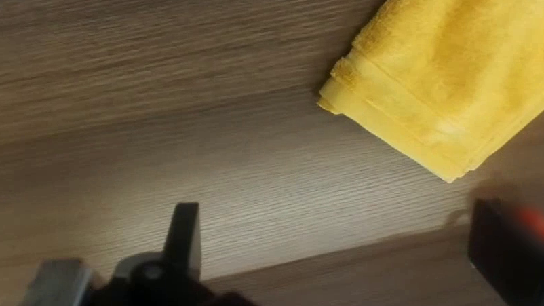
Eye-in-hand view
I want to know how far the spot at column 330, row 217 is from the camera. 450 mm
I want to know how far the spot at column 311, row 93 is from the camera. 382 mm
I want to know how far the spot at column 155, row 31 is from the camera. 334 mm
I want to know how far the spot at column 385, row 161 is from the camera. 431 mm
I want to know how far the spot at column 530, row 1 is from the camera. 374 mm
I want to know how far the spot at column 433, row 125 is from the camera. 410 mm
